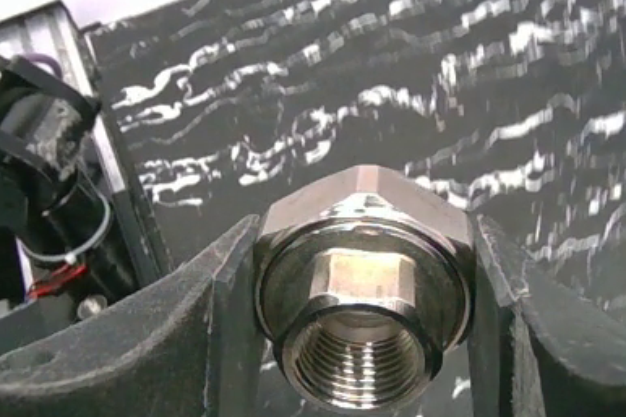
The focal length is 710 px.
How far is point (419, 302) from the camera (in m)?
0.115
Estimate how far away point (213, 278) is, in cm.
10.5
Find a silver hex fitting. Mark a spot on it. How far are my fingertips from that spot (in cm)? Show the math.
Where the fingertips would meet: at (366, 233), depth ≈ 14.9 cm
Silver hex fitting: at (365, 244), depth ≈ 11.9 cm
Ahead = object depth - fingertip depth = 11.9 - 14.9 = -3.0 cm
Right of the fingertips ≈ 0.1 cm
Down from the fingertips ≈ -0.2 cm
Total distance = sqrt(ahead^2 + right^2 + down^2) = sqrt((-3.0)^2 + 0.1^2 + (-0.2)^2) = 3.0 cm
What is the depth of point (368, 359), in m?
0.123
